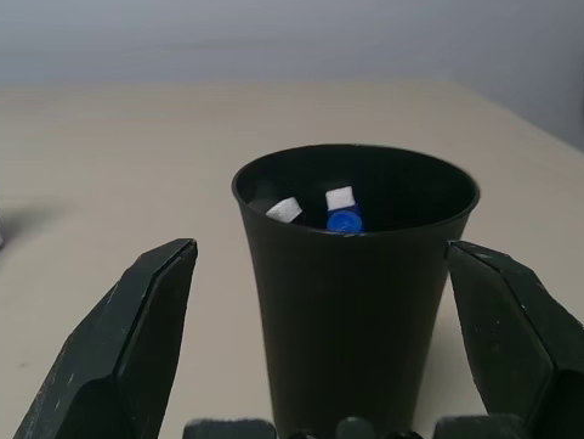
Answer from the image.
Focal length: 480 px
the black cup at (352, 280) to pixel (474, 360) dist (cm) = 4
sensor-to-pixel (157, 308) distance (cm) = 10
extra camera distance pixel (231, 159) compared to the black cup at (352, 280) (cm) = 41
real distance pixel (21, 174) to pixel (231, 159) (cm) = 23
